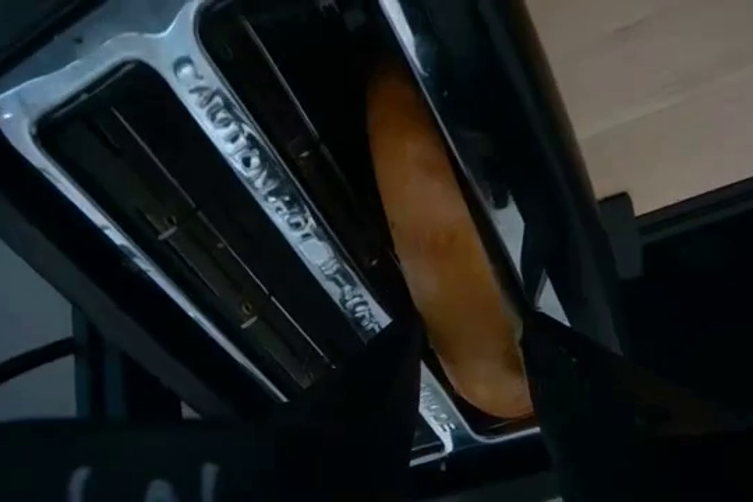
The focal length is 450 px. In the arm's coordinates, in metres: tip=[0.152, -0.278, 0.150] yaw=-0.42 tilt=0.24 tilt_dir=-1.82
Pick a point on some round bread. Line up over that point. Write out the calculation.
Round bread: at (441, 265)
Going straight down, the gripper lands at: (478, 334)
Error right in the picture ≈ -0.009 m
Error up in the picture ≈ 0.019 m
Picture right, in the arm's axes = (cos(yaw), sin(yaw)) = (cos(-0.42), sin(-0.42)) = (0.913, -0.408)
Picture up, in the arm's axes = (-sin(yaw), cos(yaw)) = (0.408, 0.913)
Move = error right × picture right + error up × picture up = -0.009 × (0.913, -0.408) + 0.019 × (0.408, 0.913) = (0.000, 0.021) m
Target = tip + move = (0.152, -0.278) + (0.000, 0.021) = (0.152, -0.257) m
Distance to move = √(0.000² + 0.021²) = 0.021 m
Already lined up (within 0.02 m)? 0.021 ≥ 0.02, so no
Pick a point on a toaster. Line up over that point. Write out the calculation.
Toaster: at (197, 181)
Going straight down, the gripper lands at: (478, 334)
Error right in the picture ≈ -0.065 m
Error up in the picture ≈ 0.033 m
Picture right, in the arm's axes = (cos(yaw), sin(yaw)) = (cos(-0.42), sin(-0.42)) = (0.913, -0.408)
Picture up, in the arm's axes = (-sin(yaw), cos(yaw)) = (0.408, 0.913)
Move = error right × picture right + error up × picture up = -0.065 × (0.913, -0.408) + 0.033 × (0.408, 0.913) = (-0.046, 0.057) m
Target = tip + move = (0.152, -0.278) + (-0.046, 0.057) = (0.106, -0.221) m
Distance to move = √((-0.046)² + 0.057²) = 0.073 m
Already lined up (within 0.02 m)? 0.073 ≥ 0.02, so no
